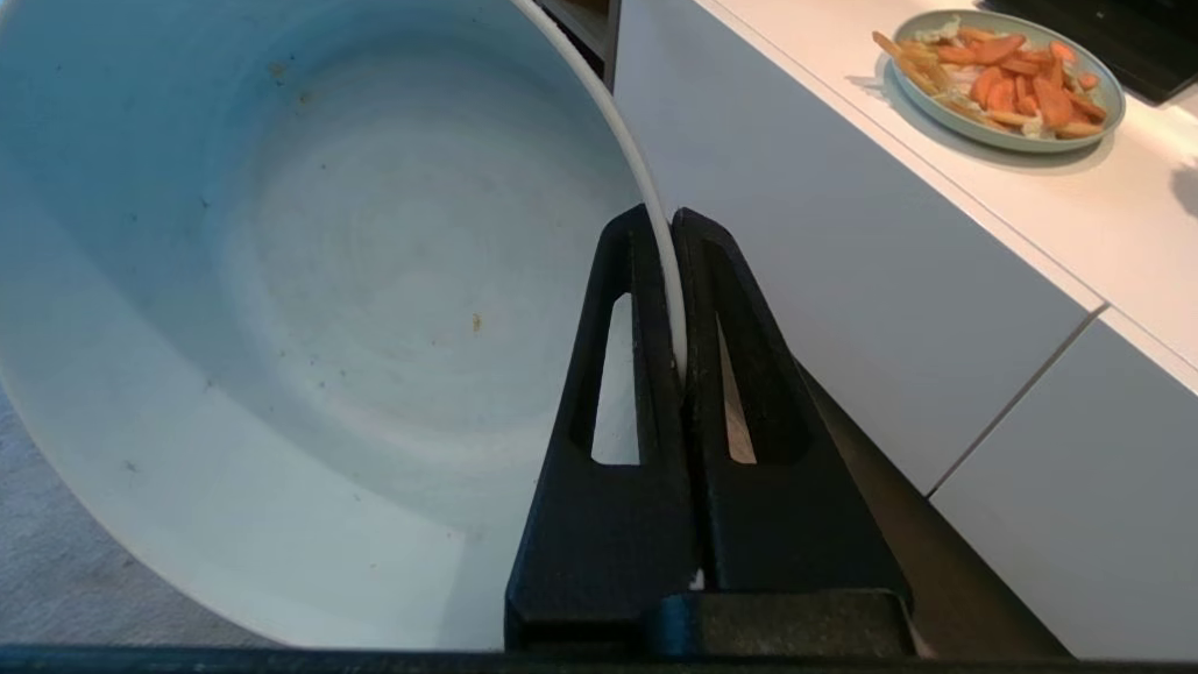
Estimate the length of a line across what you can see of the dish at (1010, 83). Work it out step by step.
Physical size ~ 21.9 cm
Opposite edges: (873, 37), (1120, 120)
Apparent size = sqrt((1120 - 873)**2 + (120 - 37)**2) = 261 px
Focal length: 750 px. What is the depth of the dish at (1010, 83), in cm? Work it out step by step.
Distance = focal length * physical size / apparent size = 750 * 21.9 / 261 = 62.9 cm
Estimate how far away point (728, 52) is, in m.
0.72
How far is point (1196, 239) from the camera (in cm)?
55.4
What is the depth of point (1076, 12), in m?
0.73
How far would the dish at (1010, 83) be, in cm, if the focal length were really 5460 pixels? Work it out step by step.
Distance = focal length * physical size / apparent size = 5460 * 21.9 / 261 = 458.1 cm
